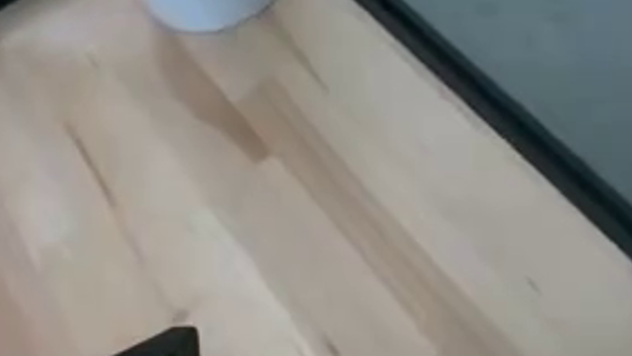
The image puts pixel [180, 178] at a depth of 39.4 cm.
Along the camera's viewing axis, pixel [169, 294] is 35.9 cm out.
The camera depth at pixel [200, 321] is 34.7 cm.
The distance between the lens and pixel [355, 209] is 36.2 cm.
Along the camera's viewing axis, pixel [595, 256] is 32.3 cm out.
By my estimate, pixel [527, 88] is 136.2 cm from the camera.
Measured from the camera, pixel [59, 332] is 36.0 cm away.
